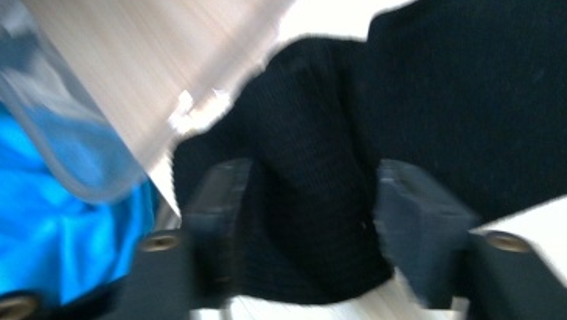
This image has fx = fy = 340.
Operator: Estimate the true distance between the sock at pixel (500, 72) and point (205, 42).
1. 5.1 inches
2. 1.1 inches
3. 10.6 inches
4. 2.4 inches
Robot: 1
Operator: What's the camera's distance to point (165, 33)?
1. 13.8 inches
2. 3.5 inches
3. 7.0 inches
Robot: 3
Operator: What's the depth to point (83, 271)?
1. 5.9 inches
2. 8.6 inches
3. 4.1 inches
Robot: 2
Operator: Who's closer to the camera, point (140, 168) or the sock at pixel (500, 72)?
1. point (140, 168)
2. the sock at pixel (500, 72)
Robot: 2
